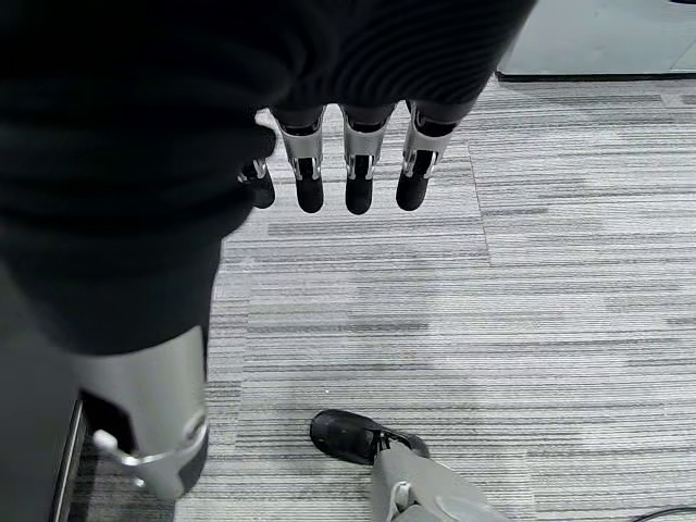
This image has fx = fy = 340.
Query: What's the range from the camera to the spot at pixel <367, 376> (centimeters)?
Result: 57.6 cm
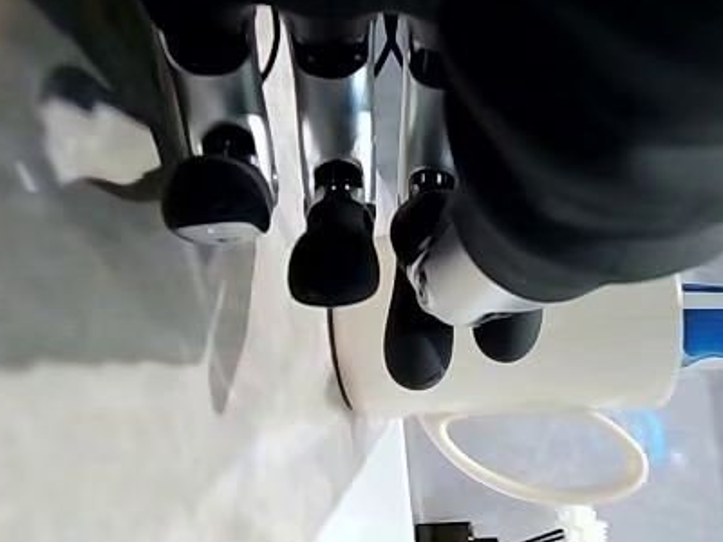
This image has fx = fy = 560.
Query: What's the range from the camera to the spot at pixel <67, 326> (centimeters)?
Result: 9.6 cm
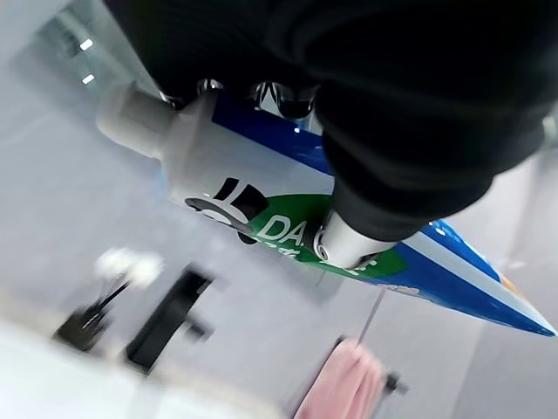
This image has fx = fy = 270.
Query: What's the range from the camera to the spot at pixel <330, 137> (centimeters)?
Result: 6.9 cm
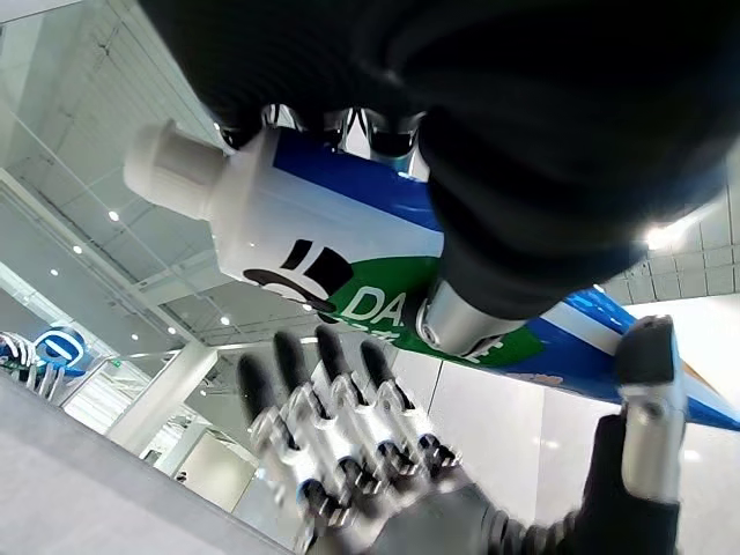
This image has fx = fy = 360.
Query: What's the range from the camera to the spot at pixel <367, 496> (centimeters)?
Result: 14.1 cm
